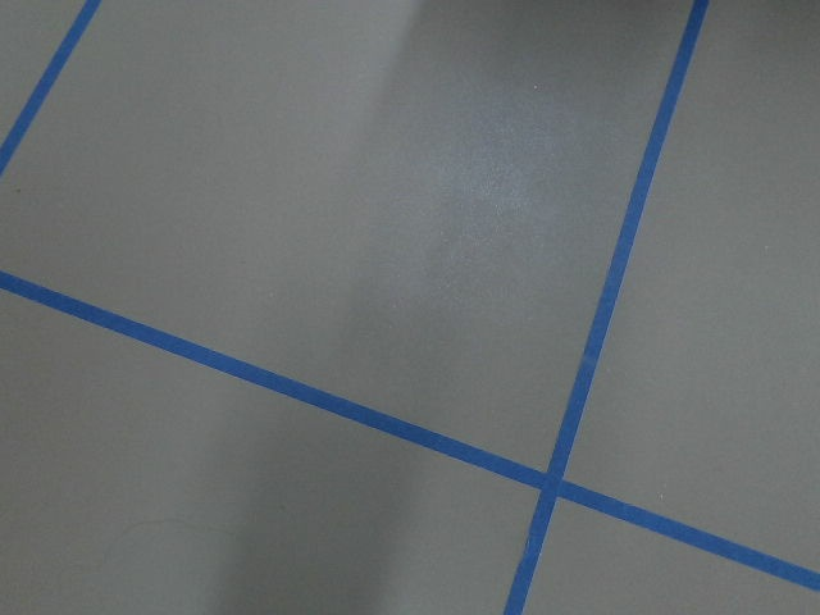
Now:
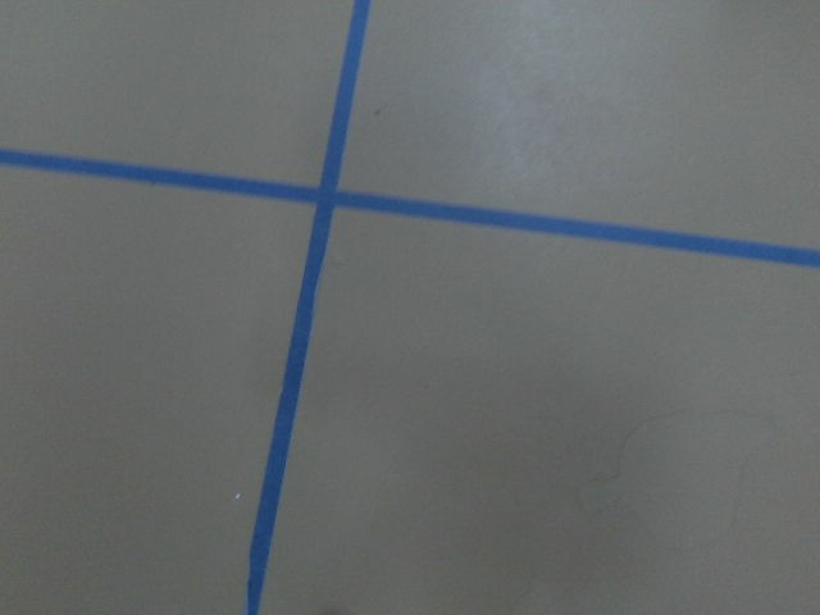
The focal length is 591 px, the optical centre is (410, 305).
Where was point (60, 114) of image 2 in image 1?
out of view
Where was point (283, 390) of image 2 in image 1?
out of view
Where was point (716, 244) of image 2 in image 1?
[266, 378]
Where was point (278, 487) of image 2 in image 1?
out of view
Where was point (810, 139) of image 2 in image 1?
[378, 301]
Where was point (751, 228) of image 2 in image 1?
[300, 370]
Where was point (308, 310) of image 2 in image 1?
out of view
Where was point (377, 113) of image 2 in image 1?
[12, 201]
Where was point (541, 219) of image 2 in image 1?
[122, 326]
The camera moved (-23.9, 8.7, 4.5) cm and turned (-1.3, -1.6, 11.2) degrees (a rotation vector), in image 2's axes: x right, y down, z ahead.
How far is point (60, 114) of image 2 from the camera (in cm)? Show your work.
Same point in image 1: out of view, so can't triangulate
Depth ≈ 35.2 cm
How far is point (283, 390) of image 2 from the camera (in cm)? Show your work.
Same point in image 1: out of view, so can't triangulate
Depth ≈ 31.8 cm
